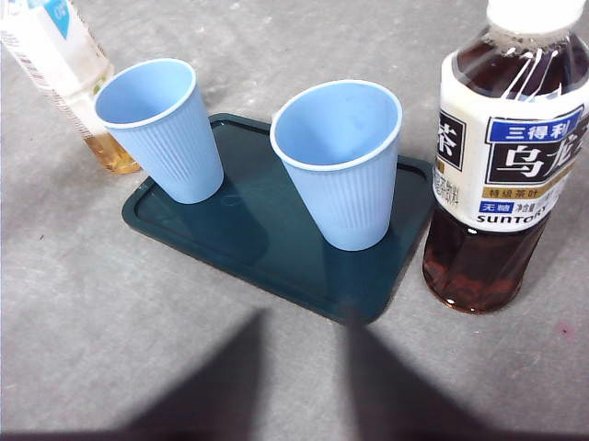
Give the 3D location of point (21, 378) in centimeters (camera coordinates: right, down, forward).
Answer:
(-21.8, 12.4, 32.2)

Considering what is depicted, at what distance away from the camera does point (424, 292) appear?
300 millimetres

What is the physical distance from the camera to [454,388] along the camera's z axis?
259 mm

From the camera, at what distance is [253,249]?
346mm

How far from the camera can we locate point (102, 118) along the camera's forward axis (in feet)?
1.032

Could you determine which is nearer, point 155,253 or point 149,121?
point 149,121

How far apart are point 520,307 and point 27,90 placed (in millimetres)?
672

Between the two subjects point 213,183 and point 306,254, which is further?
point 213,183

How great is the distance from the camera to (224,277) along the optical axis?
34.0cm

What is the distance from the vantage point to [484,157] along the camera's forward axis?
170mm

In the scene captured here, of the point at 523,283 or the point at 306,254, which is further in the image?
the point at 306,254

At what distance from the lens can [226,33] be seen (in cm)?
57.5

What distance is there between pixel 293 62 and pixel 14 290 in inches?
14.86

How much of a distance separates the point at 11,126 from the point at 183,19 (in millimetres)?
282

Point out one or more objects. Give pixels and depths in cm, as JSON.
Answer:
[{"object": "tray", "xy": [230, 233], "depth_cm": 36.1}]

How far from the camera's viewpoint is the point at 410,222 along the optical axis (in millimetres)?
330

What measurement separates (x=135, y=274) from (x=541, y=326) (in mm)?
313

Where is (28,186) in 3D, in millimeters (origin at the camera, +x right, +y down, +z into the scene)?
(-304, -37, 463)
